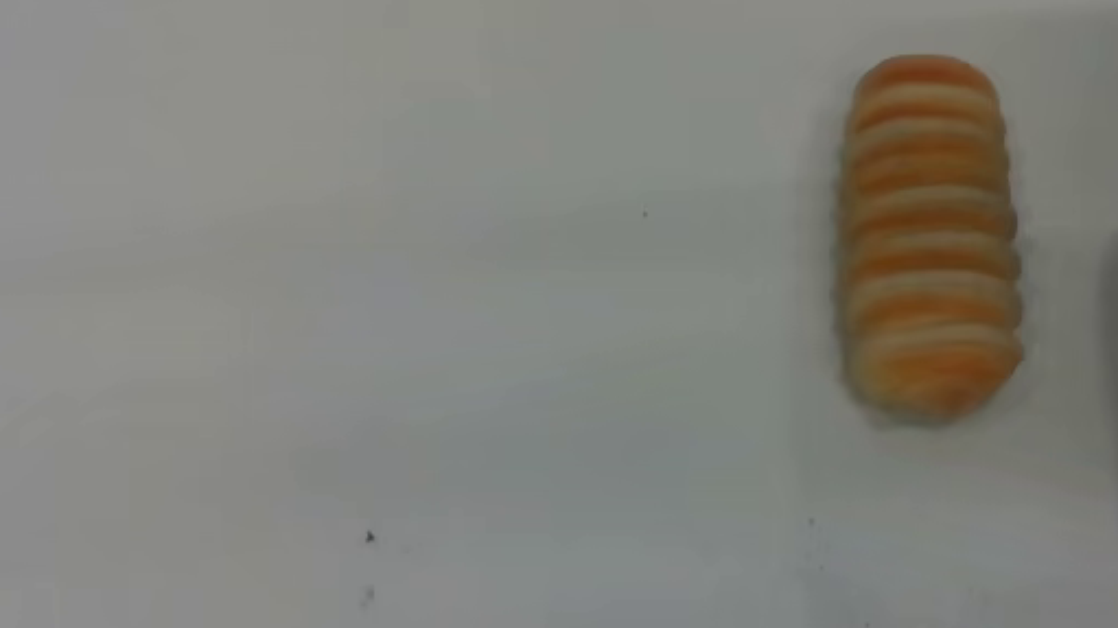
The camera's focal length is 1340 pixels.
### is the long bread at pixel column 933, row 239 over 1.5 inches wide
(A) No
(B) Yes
B

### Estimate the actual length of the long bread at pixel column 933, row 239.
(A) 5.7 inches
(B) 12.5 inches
A

